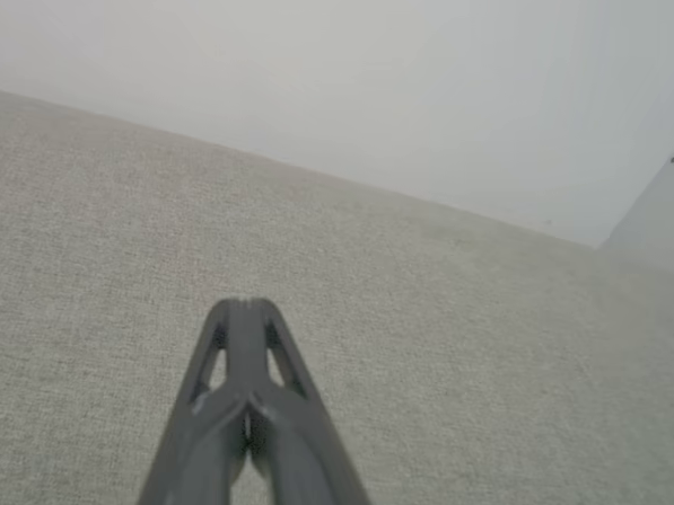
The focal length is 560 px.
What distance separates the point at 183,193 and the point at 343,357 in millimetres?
168

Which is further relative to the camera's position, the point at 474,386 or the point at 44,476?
the point at 474,386

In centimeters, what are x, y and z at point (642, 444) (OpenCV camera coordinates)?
(17.1, 10.9, 34.6)

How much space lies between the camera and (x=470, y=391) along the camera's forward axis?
319 millimetres

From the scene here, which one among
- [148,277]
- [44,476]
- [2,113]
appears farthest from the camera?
[2,113]

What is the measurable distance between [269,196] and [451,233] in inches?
6.39

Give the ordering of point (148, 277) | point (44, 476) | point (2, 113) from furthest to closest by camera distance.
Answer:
point (2, 113) → point (148, 277) → point (44, 476)

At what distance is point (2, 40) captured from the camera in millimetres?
566

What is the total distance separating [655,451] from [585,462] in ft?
0.20

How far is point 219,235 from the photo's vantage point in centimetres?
34.9

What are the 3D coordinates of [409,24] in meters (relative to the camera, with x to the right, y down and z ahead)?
(0.083, -0.270, 0.663)

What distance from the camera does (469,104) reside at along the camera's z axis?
0.74 metres

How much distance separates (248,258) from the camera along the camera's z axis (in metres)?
0.34

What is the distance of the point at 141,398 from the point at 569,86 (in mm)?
709

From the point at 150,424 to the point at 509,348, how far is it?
0.23 meters

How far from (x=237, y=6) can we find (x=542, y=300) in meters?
0.44

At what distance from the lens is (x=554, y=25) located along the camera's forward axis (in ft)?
2.31

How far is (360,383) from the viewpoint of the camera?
0.29 meters

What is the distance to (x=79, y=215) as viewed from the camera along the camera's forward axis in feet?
1.03

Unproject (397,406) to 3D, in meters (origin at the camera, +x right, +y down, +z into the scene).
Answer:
(0.029, 0.077, 0.288)

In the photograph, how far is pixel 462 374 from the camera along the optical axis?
328 mm

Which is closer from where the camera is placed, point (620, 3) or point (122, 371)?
point (122, 371)

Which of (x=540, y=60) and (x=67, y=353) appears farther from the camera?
(x=540, y=60)
